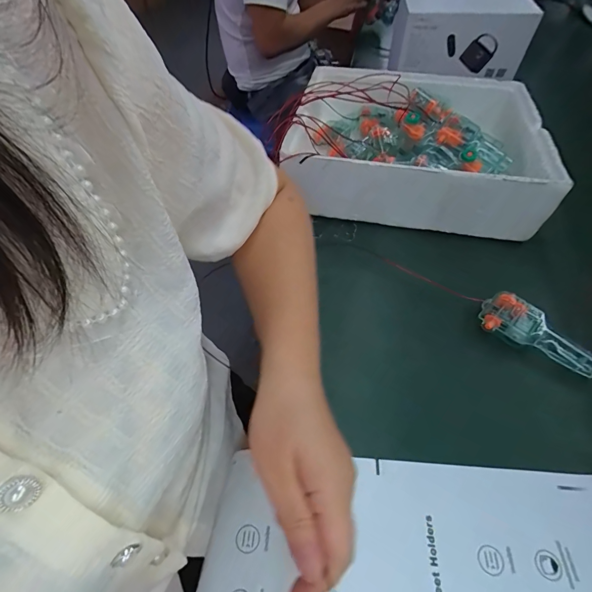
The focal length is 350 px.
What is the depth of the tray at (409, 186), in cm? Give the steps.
Endpoints: (280, 147), (572, 181)
Physical size ≈ 50.2 cm
Apparent size = sqrt((572 - 280)^2 + (181 - 147)^2) = 294 px
Distance = focal length * physical size / apparent size = 350 * 50.2 / 294 = 59.8 cm
